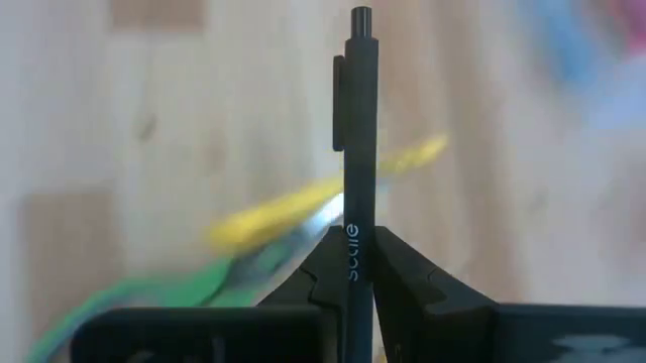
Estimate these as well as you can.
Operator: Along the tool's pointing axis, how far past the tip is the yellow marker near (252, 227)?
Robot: 0.043 metres
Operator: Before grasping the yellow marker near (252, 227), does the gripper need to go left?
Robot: yes
